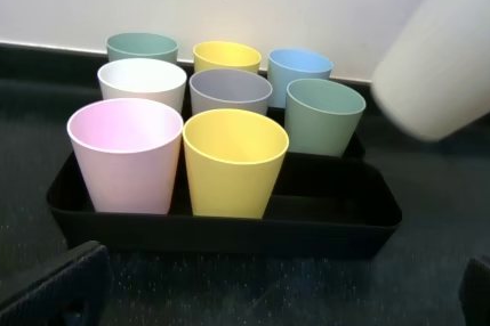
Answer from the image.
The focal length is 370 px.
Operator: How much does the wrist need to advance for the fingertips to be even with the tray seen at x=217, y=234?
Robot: Roughly 13.9 cm.
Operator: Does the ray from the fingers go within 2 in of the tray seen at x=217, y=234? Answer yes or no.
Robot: no
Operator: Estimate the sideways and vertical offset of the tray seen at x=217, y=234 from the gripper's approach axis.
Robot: Left 4.4 cm, down 9.2 cm.
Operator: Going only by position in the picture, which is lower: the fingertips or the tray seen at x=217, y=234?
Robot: The fingertips.
